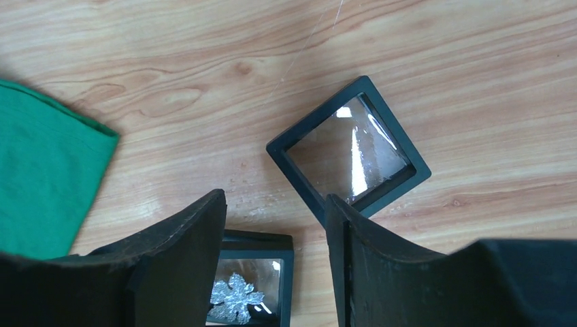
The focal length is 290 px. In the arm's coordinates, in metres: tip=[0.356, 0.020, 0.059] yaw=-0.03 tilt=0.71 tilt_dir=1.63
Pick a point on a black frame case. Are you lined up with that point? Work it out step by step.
Black frame case: at (409, 177)
Where the gripper would land if lowered vertically: (282, 177)
Error right in the image ~ 0.075 m
Error up in the image ~ 0.005 m
Image right, in the arm's axes = (cos(yaw), sin(yaw)) = (cos(-0.03), sin(-0.03)) = (1.000, -0.030)
Image up, in the arm's axes = (-sin(yaw), cos(yaw)) = (0.030, 1.000)
Move = error right * image right + error up * image up = 0.075 * (1.000, -0.030) + 0.005 * (0.030, 1.000) = (0.075, 0.003) m
Goal = tip + move = (0.356, 0.020) + (0.075, 0.003) = (0.431, 0.023) m
Distance to move = sqrt(0.075**2 + 0.003**2) = 0.075 m
Lined up (within 0.02 m)? 0.075 >= 0.02, so no
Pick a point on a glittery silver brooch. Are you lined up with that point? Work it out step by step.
Glittery silver brooch: at (233, 296)
Where the gripper would land if lowered vertically: (282, 177)
Error right in the image ~ -0.032 m
Error up in the image ~ -0.076 m
Image right, in the arm's axes = (cos(yaw), sin(yaw)) = (cos(-0.03), sin(-0.03)) = (1.000, -0.030)
Image up, in the arm's axes = (-sin(yaw), cos(yaw)) = (0.030, 1.000)
Move = error right * image right + error up * image up = -0.032 * (1.000, -0.030) + (-0.076) * (0.030, 1.000) = (-0.034, -0.075) m
Goal = tip + move = (0.356, 0.020) + (-0.034, -0.075) = (0.322, -0.055) m
Distance to move = sqrt((-0.034)**2 + (-0.075)**2) = 0.082 m
Lined up (within 0.02 m)? 0.082 >= 0.02, so no
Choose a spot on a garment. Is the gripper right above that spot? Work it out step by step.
Garment: at (56, 144)
Where the gripper would land if lowered vertically: (282, 177)
Error right in the image ~ -0.153 m
Error up in the image ~ 0.022 m
Image right, in the arm's axes = (cos(yaw), sin(yaw)) = (cos(-0.03), sin(-0.03)) = (1.000, -0.030)
Image up, in the arm's axes = (-sin(yaw), cos(yaw)) = (0.030, 1.000)
Move = error right * image right + error up * image up = -0.153 * (1.000, -0.030) + 0.022 * (0.030, 1.000) = (-0.152, 0.027) m
Goal = tip + move = (0.356, 0.020) + (-0.152, 0.027) = (0.204, 0.047) m
Distance to move = sqrt((-0.152)**2 + 0.027**2) = 0.154 m
Lined up (within 0.02 m)? 0.154 >= 0.02, so no
